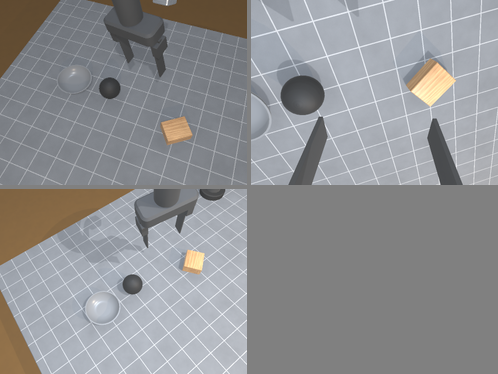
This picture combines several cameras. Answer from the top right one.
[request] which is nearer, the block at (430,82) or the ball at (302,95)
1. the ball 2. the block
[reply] 1
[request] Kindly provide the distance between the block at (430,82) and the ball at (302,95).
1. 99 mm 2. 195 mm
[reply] 2
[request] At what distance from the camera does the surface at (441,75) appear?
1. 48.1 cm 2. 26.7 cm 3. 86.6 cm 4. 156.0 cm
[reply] 2
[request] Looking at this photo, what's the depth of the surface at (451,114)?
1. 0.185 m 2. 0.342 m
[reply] 2
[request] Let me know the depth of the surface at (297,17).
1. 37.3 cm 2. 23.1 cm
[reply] 2
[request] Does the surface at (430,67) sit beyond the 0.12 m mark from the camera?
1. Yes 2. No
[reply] 1
